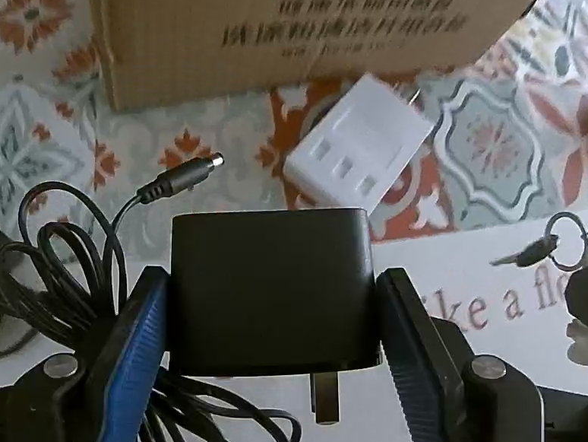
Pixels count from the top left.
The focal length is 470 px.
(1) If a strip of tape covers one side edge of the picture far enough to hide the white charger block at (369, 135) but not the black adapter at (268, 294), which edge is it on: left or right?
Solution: Right.
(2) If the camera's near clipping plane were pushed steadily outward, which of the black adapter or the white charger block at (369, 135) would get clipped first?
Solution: The black adapter.
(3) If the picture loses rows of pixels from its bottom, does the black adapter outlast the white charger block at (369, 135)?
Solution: No.
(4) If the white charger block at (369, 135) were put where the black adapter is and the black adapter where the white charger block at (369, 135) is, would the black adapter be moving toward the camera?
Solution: No.
